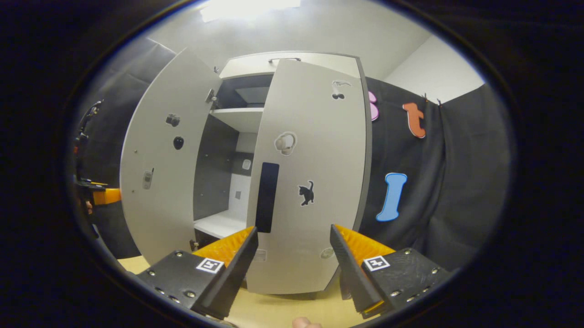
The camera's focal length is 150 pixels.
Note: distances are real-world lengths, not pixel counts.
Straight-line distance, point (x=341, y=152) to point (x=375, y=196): 53.7 cm.
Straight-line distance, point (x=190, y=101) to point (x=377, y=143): 82.7 cm.
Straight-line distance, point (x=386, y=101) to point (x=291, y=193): 84.6 cm.
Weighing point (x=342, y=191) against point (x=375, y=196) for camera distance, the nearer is point (x=342, y=191).
